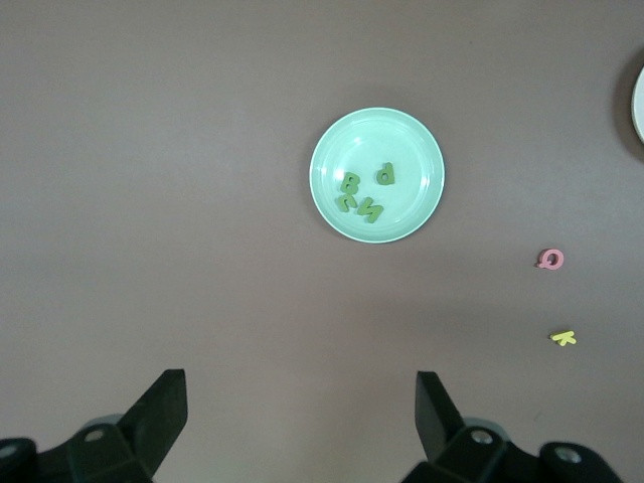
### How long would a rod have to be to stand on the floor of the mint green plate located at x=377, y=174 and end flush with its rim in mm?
20 mm

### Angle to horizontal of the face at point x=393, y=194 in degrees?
2 deg

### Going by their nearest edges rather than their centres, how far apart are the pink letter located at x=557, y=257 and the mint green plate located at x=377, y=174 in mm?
184 mm

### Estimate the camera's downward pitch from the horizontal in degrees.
83 deg

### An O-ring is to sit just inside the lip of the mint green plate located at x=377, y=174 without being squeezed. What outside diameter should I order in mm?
188 mm

